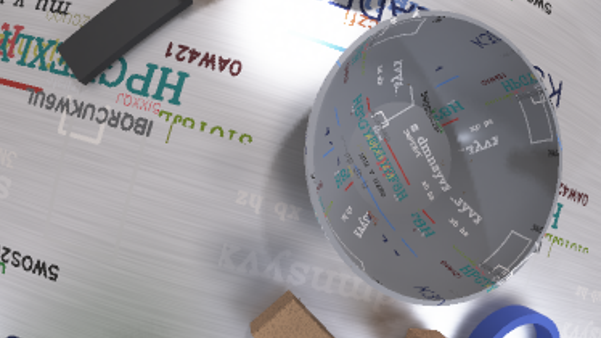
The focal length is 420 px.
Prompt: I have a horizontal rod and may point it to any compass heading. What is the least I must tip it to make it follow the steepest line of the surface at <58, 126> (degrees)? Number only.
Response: 0

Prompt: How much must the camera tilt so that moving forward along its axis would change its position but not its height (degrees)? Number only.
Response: 80

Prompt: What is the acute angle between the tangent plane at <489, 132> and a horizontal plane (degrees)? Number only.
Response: 56

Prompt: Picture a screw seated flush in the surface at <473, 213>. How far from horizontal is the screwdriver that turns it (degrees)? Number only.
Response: 35

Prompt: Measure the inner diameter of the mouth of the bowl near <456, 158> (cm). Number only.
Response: 14.5

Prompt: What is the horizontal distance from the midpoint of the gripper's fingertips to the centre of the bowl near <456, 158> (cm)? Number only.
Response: 11.0

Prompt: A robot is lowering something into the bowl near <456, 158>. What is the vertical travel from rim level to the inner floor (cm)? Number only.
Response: 6.9

